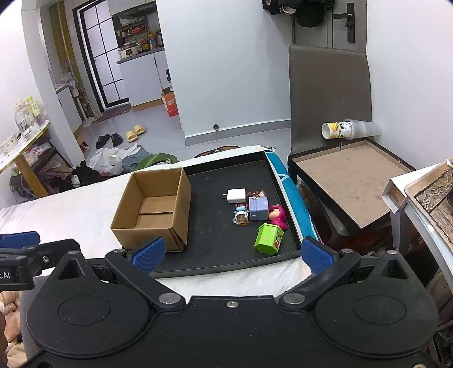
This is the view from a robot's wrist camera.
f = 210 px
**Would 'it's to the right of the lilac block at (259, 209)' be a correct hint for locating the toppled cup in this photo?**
yes

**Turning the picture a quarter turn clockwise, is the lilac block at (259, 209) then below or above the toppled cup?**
above

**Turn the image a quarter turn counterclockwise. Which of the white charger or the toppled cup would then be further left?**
the toppled cup

